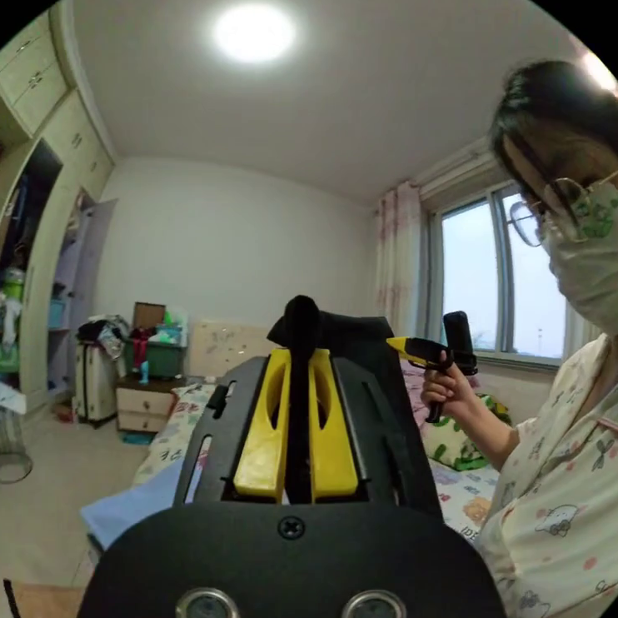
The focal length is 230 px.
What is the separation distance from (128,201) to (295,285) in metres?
2.674

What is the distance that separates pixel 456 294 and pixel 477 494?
88.42 inches

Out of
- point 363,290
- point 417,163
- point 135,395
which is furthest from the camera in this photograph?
point 363,290

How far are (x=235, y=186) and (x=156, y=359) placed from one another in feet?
8.328

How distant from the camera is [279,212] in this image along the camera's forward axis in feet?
10.695

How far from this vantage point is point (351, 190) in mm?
3468

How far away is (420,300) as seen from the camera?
109.62 inches

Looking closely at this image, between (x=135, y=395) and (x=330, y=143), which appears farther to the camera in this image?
(x=330, y=143)

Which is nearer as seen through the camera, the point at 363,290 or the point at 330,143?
the point at 330,143

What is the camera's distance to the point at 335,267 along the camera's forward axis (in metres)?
3.449

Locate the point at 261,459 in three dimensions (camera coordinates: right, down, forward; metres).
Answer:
(-0.014, 0.046, 0.062)

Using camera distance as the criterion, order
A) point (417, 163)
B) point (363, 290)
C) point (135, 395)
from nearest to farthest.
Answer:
point (135, 395) < point (417, 163) < point (363, 290)

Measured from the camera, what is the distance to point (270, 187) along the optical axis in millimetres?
3253

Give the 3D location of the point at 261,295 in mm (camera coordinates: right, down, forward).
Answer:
(-622, -188, 3048)

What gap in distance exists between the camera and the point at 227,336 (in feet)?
9.070

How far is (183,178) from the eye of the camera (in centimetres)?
281.9

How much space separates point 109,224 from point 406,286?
13.139ft

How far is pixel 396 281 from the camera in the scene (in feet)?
9.805

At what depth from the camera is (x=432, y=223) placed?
116.31 inches

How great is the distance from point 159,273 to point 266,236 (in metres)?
1.503

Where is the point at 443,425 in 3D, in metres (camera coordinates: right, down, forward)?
(0.852, 0.686, 1.206)

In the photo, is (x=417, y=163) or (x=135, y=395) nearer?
(x=135, y=395)

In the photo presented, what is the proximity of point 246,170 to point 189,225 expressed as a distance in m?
1.194
